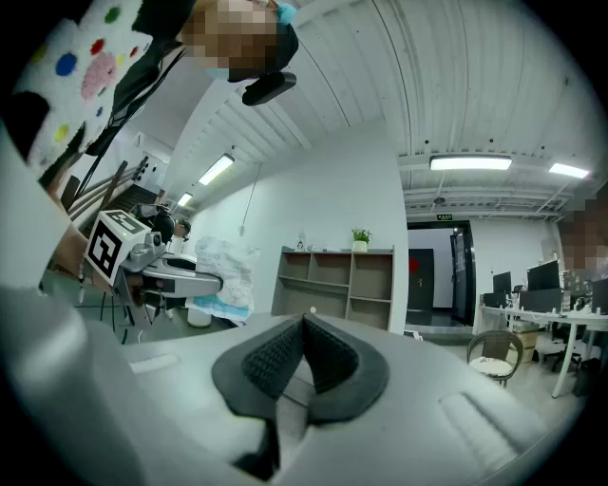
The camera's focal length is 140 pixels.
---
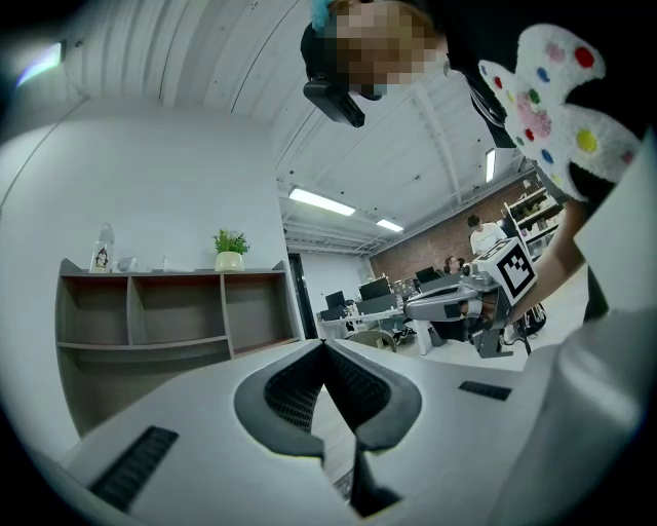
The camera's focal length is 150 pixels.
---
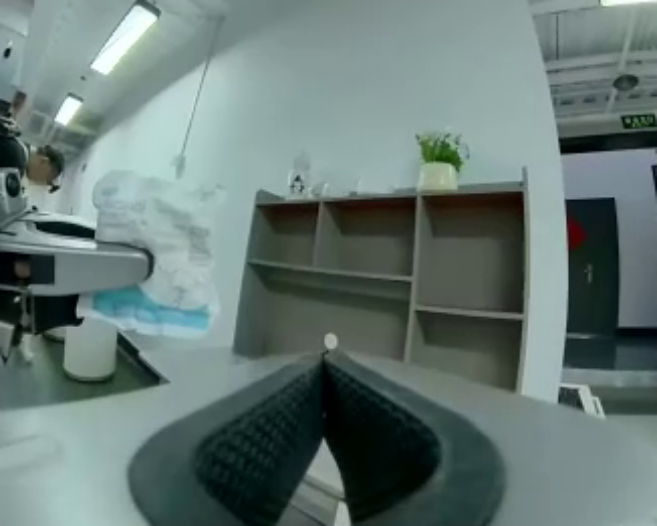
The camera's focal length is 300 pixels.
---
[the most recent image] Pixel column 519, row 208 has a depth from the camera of 0.6 m.
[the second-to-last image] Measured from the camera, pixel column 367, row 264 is 5.0 m away.
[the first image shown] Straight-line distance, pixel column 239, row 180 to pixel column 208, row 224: 0.8 m.
